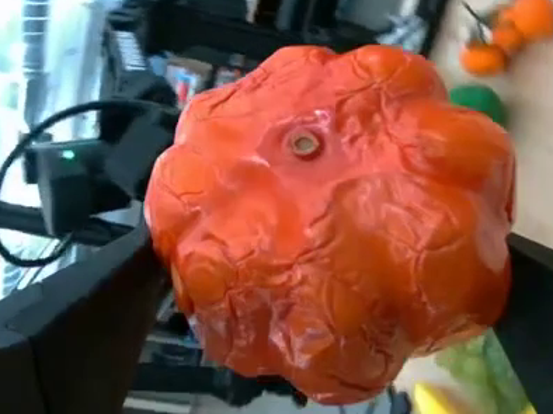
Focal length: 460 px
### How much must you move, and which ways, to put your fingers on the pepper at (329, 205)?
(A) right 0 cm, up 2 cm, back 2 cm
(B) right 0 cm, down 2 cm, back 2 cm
A

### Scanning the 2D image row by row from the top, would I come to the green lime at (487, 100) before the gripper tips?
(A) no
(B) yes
B

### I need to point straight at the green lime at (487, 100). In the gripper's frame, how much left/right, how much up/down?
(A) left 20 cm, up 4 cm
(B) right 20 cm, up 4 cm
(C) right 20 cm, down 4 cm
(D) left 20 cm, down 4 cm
C

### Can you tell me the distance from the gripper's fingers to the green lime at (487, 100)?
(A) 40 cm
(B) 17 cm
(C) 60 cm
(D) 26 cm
A

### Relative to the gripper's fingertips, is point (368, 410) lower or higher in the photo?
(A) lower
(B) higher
A

